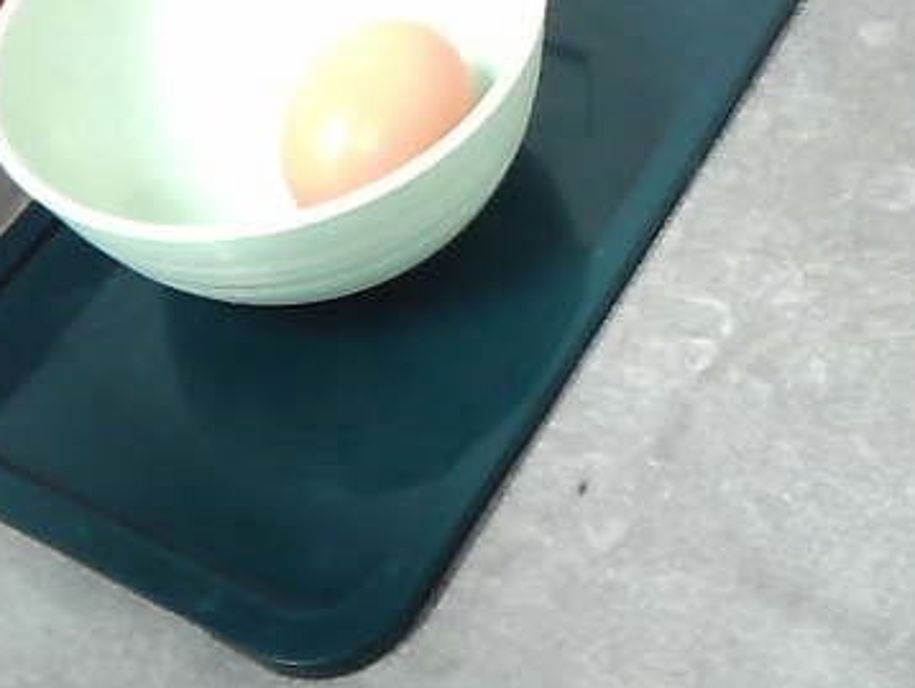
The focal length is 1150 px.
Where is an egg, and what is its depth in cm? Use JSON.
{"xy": [384, 90], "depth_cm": 27.9}
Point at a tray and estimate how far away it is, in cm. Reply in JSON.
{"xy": [282, 469], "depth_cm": 28.1}
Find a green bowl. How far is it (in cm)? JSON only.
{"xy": [152, 44], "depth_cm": 30.4}
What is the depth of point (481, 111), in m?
0.25
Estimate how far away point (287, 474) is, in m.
0.28
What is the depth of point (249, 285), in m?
0.26
